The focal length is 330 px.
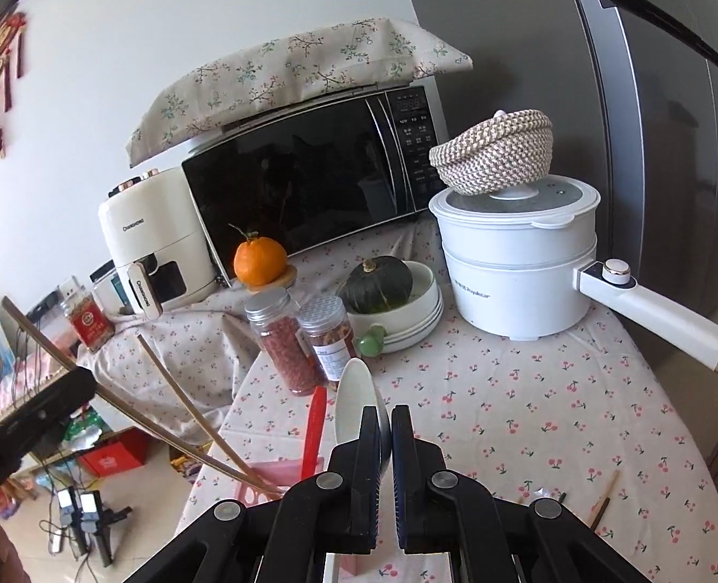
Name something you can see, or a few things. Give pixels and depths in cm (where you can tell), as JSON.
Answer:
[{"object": "microwave", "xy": [310, 190], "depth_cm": 55.6}, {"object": "chopsticks", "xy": [133, 410]}, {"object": "fridge", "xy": [665, 131]}, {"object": "white cooker", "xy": [520, 254], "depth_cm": 33.4}, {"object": "white spoon", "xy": [356, 400]}, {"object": "single chopstick", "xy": [184, 400]}]

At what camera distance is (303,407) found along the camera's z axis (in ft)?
1.372

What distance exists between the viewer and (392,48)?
1.492 ft

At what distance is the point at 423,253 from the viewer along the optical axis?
67.9 cm

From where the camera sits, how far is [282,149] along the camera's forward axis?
51.4 centimetres

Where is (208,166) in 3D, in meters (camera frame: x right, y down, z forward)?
(-0.254, -0.215, 0.492)

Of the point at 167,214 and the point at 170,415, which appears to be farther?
the point at 170,415

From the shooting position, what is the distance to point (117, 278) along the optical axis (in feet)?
2.127

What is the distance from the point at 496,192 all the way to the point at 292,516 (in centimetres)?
42.1

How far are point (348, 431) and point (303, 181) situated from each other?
1.611ft

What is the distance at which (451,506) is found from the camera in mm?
65

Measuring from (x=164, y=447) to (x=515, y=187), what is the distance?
3.769 feet

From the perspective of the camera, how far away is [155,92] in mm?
647

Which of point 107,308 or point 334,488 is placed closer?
point 334,488

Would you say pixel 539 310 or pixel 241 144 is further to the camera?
pixel 241 144

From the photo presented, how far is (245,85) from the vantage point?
43.9 centimetres

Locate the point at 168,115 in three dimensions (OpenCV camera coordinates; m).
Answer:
(-0.306, -0.288, 0.411)

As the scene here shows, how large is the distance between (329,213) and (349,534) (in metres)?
0.560
